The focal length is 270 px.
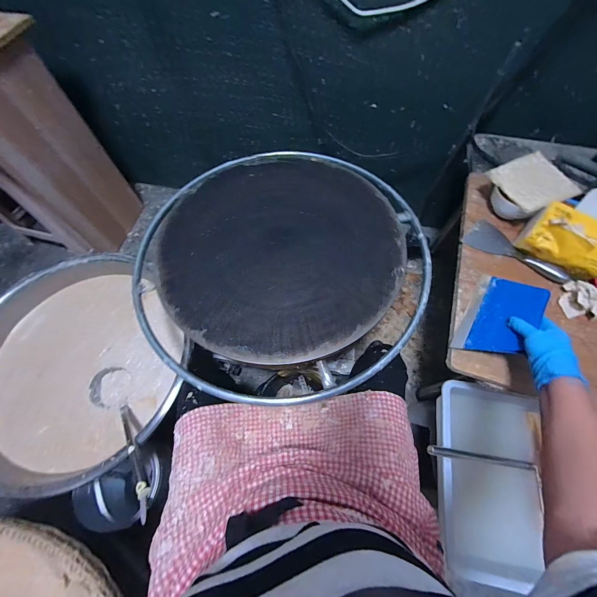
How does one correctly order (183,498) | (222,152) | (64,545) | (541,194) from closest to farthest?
(183,498)
(64,545)
(541,194)
(222,152)

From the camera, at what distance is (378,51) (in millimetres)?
780

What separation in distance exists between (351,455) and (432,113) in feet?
3.38

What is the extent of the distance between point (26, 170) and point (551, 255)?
4.822ft

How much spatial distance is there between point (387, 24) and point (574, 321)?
2.792 ft

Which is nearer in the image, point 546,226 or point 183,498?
point 183,498

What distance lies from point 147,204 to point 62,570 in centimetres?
134.5

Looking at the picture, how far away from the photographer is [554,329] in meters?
0.47

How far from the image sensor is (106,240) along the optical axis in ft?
4.13

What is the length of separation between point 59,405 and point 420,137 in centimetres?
137.6

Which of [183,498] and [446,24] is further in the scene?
[446,24]

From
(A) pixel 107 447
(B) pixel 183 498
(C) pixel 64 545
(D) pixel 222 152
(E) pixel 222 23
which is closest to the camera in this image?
(B) pixel 183 498

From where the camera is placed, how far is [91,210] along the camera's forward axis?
1.12 metres

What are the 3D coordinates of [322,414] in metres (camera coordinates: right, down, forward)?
(0.052, 0.252, 0.599)

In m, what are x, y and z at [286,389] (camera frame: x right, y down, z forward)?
(-0.039, 0.301, 0.911)

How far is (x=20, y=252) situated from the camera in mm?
1272

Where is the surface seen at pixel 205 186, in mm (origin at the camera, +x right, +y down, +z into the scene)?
(-248, -299, 729)

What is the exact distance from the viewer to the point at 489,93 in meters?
0.77

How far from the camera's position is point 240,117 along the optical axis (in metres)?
1.05

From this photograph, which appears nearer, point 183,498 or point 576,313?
point 183,498

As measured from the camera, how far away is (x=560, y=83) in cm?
77.0

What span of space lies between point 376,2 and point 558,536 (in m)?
1.06

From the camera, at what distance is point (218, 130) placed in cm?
113.7
